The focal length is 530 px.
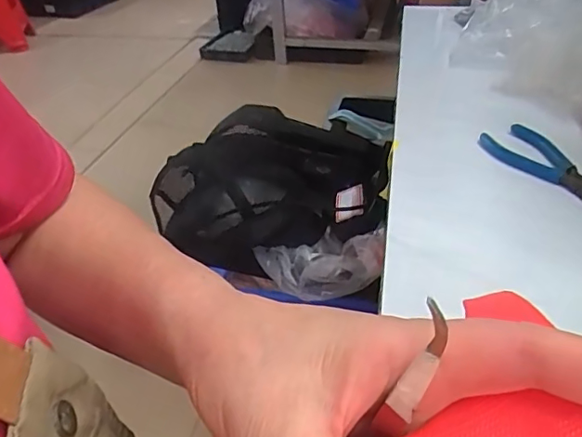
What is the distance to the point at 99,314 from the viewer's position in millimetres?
255

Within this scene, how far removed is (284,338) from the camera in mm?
169

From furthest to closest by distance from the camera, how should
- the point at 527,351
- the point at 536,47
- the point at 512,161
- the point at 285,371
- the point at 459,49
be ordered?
the point at 459,49 > the point at 536,47 > the point at 512,161 > the point at 285,371 > the point at 527,351

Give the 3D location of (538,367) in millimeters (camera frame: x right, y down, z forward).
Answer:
(67, 40, 138)

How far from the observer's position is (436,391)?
153 mm

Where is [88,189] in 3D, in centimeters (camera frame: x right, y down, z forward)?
(-11.4, -1.7, 30.8)

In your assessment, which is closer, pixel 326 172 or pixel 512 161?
pixel 512 161

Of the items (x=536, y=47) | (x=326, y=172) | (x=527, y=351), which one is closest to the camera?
(x=527, y=351)

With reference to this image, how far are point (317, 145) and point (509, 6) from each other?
0.932 feet

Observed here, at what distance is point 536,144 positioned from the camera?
45.0cm

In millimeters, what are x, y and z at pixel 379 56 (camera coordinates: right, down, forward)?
(445, -816, 2638)

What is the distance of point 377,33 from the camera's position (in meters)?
2.721

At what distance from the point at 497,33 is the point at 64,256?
0.510m

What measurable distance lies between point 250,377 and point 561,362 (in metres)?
0.089

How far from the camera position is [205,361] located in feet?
0.581

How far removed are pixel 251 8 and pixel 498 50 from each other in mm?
2420

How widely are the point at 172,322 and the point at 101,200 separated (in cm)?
12.4

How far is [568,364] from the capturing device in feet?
0.437

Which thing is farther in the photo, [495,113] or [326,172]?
[326,172]

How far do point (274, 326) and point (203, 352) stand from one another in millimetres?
26

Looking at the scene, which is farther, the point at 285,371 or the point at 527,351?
the point at 285,371

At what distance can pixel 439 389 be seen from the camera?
0.500 feet

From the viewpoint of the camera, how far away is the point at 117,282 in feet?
0.793
